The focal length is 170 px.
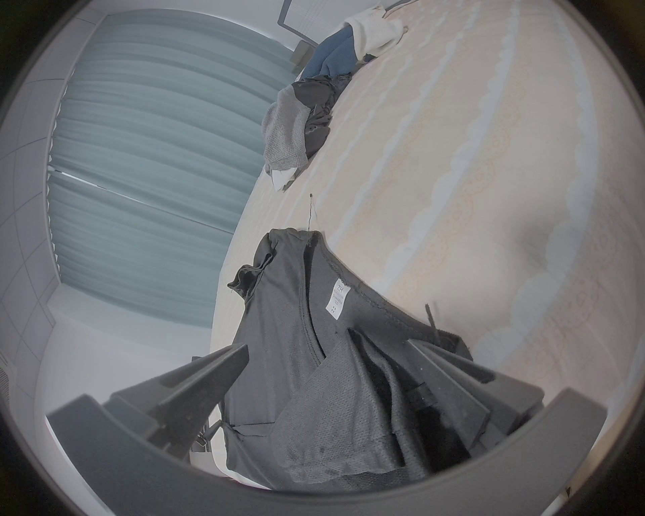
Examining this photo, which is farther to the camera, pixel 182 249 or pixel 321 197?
pixel 182 249

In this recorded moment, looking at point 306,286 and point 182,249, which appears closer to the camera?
point 306,286

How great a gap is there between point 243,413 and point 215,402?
31.6cm

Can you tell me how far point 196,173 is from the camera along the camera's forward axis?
1.197 metres

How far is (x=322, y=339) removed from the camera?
0.497ft

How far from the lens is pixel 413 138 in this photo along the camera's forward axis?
0.124 meters

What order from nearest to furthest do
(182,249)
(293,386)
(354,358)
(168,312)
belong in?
(354,358) < (293,386) < (182,249) < (168,312)

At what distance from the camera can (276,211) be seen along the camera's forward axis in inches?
15.56

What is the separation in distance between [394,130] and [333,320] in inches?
7.67

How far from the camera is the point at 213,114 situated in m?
0.987

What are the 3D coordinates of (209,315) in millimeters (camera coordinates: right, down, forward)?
(-1661, 845, 2252)

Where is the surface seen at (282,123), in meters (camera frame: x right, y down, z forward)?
(-0.072, -0.248, 0.269)

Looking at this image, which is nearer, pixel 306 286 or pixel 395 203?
pixel 395 203

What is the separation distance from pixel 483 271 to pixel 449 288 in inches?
0.78

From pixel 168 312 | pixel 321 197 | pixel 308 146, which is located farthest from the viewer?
pixel 168 312

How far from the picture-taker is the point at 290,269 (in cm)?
23.3

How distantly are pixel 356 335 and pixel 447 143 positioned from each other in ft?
0.522

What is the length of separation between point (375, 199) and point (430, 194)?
0.051 meters

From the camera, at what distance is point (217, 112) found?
38.83 inches

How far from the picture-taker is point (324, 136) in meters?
0.283

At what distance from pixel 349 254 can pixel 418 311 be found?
0.079 meters

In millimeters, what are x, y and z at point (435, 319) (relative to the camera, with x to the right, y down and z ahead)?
(62, 33, 82)

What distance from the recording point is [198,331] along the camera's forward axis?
217.6 centimetres
